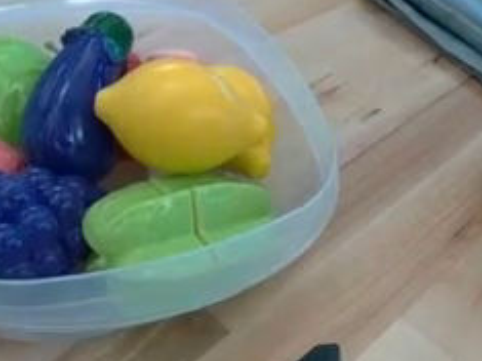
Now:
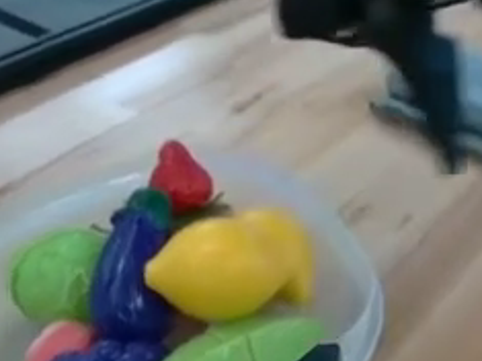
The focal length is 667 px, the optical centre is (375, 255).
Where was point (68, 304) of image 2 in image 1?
out of view
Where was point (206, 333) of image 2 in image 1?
[147, 181]
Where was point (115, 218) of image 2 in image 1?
[67, 38]
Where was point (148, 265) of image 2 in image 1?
[99, 95]
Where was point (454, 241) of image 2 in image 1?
[418, 143]
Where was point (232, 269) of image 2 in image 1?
[189, 119]
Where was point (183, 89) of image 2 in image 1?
out of view
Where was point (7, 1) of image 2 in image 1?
out of view
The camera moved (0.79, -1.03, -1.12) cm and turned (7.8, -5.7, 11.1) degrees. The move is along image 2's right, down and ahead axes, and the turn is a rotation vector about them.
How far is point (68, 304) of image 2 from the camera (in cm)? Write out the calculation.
Match in image 1: out of view, so can't triangulate
Depth ≈ 28.7 cm
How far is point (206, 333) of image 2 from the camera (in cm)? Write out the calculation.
Match in image 1: (147, 181)
Lens distortion: small
With the camera's turn undone = (147, 181) rotated by (-7.8, 5.7, -11.1) degrees = (218, 310)
Parallax in y = 310 - 333 = -23 px
Pixels from centre = 310 - 255 = 55 px
Depth = (focal length × move down - pixels from centre × move ahead) / parallax = (667 × (-1.03) - 55 × (-1.12)) / (-23) = (-687.01 - (-61.6)) / (-23) = -625.41 / (-23) = 27.2 cm
